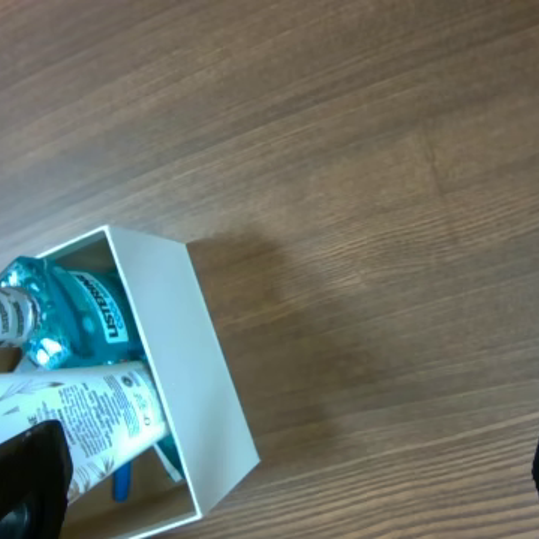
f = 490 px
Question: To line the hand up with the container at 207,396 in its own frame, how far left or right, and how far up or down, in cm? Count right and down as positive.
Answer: (-7.5, 14.7)

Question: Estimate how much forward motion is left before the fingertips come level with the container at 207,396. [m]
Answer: 0.195

